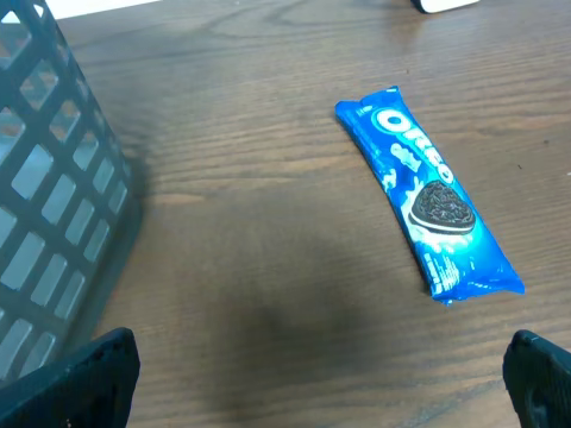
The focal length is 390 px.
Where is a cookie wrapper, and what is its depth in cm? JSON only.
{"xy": [464, 265], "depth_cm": 24.2}
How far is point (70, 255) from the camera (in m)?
0.215
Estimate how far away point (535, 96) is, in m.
0.354
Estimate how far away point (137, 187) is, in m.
0.328
